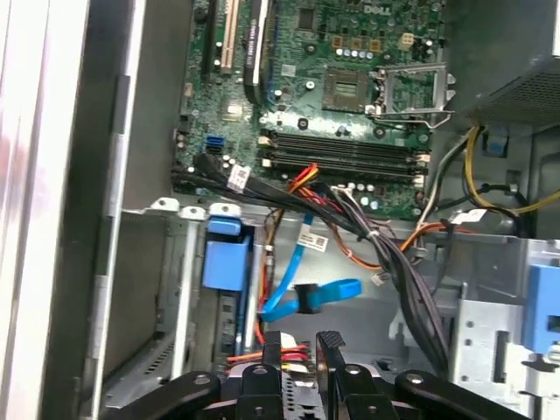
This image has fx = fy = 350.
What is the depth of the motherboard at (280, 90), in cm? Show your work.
Actual span: about 24.6 cm
Edges: (185, 78), (444, 113)
Span in pixels = sqrt((444 - 185)^2 + (113 - 78)^2) = 261 px
Depth = focal length * actual span / span in pixels = 350 * 24.6 / 261 = 33.0 cm
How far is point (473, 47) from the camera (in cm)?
28.7
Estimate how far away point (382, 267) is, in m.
0.28
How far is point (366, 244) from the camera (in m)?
0.35
